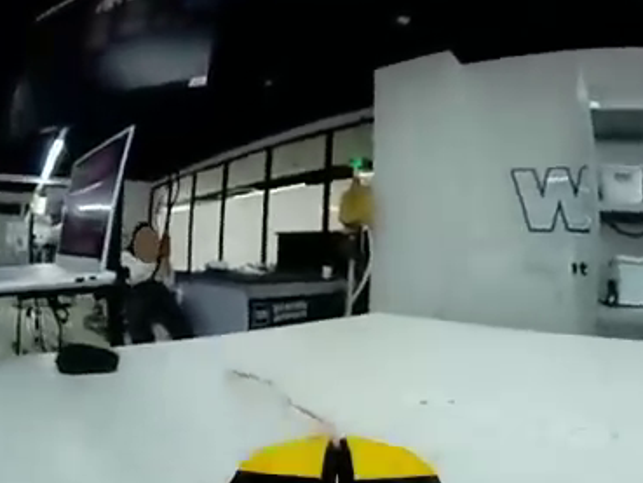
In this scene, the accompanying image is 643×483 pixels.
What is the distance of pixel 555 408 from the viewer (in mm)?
333

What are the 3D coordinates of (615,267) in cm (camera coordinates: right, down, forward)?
(167.8, 11.3, 161.7)

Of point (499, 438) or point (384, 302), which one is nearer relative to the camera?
point (499, 438)

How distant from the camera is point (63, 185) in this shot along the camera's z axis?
467.5 centimetres

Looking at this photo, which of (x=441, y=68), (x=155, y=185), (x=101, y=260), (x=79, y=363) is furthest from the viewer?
(x=155, y=185)

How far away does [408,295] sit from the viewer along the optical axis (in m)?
2.73

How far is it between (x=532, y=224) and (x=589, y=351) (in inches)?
76.58

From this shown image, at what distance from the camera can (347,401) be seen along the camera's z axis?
0.40 meters

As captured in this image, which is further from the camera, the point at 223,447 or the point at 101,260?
the point at 101,260

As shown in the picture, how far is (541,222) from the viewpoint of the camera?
220.8 cm

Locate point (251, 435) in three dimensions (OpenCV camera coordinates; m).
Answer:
(-0.066, 0.181, 0.309)

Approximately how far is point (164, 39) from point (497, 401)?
0.73 m

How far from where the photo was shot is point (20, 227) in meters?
4.10

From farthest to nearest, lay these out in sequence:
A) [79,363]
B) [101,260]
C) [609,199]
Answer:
[609,199] → [101,260] → [79,363]

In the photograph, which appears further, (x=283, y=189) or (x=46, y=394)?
(x=283, y=189)

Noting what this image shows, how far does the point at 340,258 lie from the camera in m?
2.77

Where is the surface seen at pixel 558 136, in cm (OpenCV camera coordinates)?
(164.8, -76.5, 213.8)

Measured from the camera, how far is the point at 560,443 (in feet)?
0.83

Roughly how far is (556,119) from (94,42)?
268.2 cm

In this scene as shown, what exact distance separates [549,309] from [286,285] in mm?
1669

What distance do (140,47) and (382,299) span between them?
2573mm

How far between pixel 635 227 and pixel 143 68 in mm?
2634

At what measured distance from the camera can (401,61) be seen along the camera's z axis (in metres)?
2.88
